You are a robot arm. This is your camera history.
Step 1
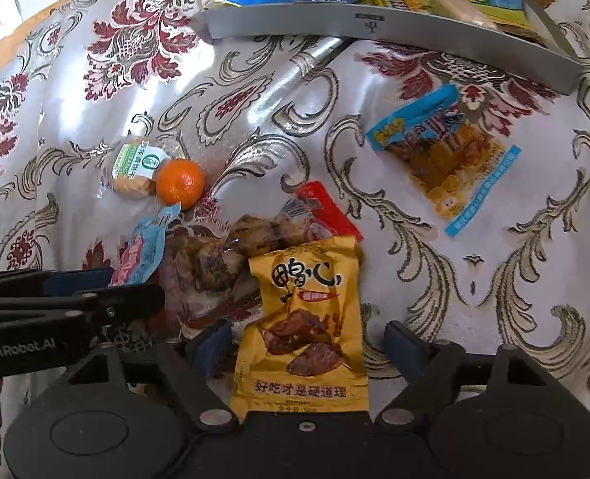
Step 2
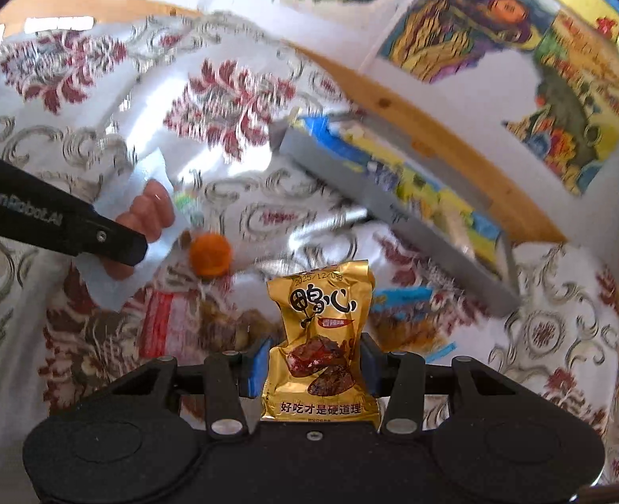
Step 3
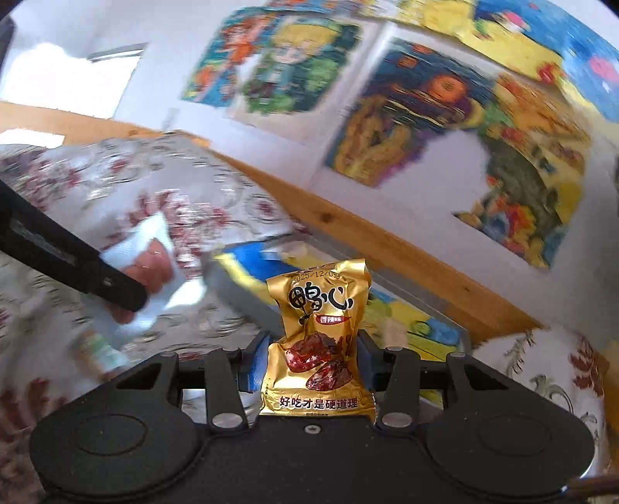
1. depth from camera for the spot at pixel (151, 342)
Approximately 26.8 cm
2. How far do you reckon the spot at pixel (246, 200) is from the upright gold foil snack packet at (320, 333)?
Approximately 37.2 cm
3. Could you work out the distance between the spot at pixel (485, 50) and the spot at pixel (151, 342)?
Approximately 80.5 cm
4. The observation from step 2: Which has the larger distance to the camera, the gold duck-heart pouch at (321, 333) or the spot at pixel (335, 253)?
The spot at pixel (335, 253)
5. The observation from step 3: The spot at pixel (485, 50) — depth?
Approximately 42.1 cm
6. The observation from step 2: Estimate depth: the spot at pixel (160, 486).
Approximately 3.3 cm
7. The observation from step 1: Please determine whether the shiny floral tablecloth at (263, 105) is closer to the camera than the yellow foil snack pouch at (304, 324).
No
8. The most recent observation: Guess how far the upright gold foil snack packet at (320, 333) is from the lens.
Approximately 14.1 cm
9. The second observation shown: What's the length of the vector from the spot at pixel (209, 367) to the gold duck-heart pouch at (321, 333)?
Approximately 6.8 cm
